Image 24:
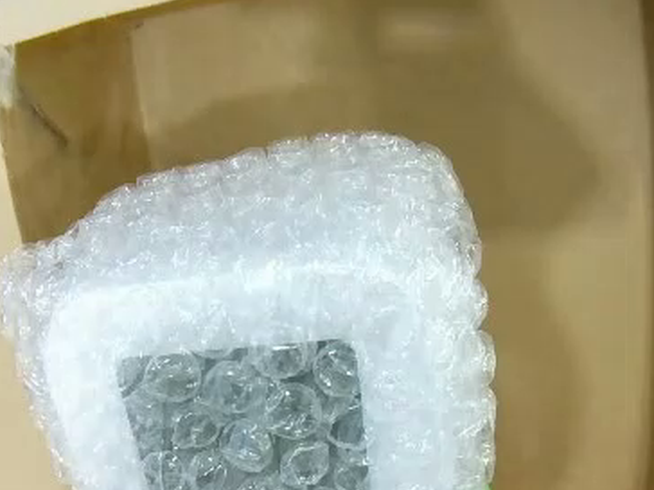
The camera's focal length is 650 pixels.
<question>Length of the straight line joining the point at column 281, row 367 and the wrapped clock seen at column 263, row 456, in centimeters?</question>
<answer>1.6</answer>
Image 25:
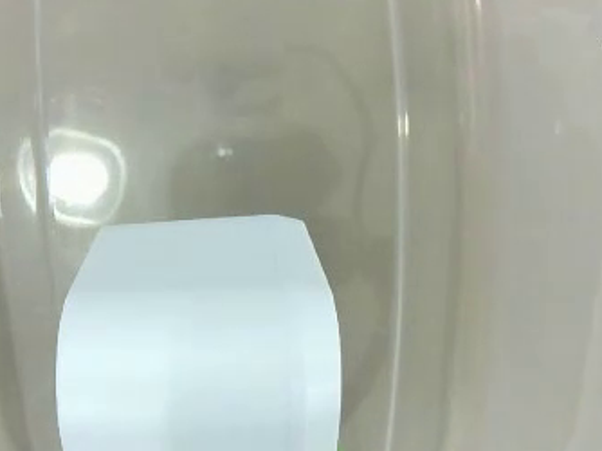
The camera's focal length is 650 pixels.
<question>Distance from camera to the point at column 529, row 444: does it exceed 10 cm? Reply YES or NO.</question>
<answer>YES</answer>
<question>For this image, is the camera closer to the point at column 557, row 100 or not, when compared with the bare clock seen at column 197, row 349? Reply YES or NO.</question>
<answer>NO</answer>
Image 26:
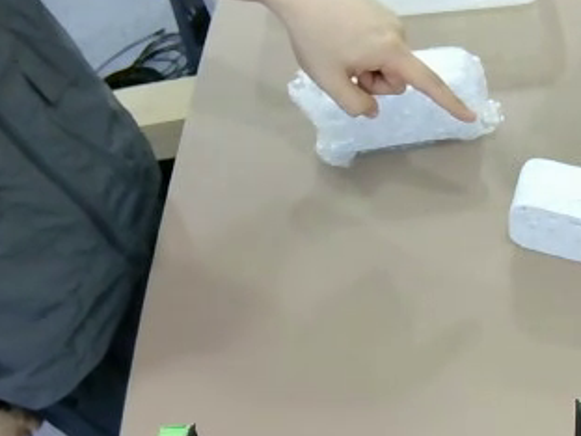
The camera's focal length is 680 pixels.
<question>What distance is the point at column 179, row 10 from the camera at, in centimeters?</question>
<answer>183.5</answer>
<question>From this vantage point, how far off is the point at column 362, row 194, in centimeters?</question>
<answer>62.3</answer>
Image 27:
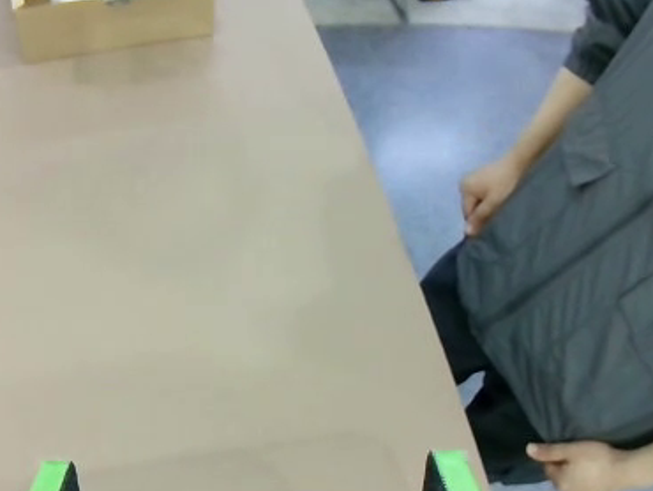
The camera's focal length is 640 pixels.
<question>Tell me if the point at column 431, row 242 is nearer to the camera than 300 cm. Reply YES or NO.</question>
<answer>YES</answer>
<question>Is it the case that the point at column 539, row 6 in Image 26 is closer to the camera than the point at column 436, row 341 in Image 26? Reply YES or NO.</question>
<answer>NO</answer>
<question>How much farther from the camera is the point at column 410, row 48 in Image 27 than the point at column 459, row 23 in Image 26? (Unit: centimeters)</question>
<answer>154.6</answer>
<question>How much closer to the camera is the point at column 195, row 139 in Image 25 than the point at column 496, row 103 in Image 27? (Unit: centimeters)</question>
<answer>199.4</answer>
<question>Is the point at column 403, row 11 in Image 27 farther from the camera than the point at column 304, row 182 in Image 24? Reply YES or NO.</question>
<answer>YES</answer>
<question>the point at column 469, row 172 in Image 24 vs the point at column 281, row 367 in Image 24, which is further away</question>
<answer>point at column 469, row 172 in Image 24</answer>
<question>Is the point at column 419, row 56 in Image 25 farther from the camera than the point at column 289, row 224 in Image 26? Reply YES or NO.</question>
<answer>NO</answer>
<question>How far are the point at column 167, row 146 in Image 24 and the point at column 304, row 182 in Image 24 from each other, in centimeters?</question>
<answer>13.2</answer>
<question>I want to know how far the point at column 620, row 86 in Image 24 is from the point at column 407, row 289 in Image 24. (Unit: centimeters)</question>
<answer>15.6</answer>
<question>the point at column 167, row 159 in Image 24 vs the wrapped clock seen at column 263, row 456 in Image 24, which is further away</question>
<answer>point at column 167, row 159 in Image 24</answer>
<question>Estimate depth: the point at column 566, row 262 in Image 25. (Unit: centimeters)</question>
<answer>17.7</answer>
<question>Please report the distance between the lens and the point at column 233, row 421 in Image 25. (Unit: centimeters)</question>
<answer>9.3</answer>
